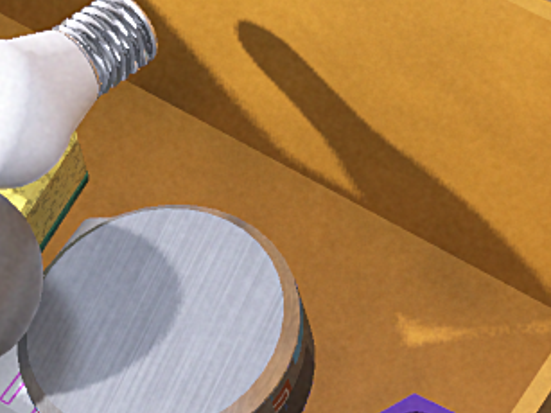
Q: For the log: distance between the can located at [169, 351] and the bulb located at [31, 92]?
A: 86 mm or so.
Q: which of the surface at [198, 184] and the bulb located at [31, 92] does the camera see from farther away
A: The surface at [198, 184] is the more distant one.
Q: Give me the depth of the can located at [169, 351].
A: I'd say 685 mm.
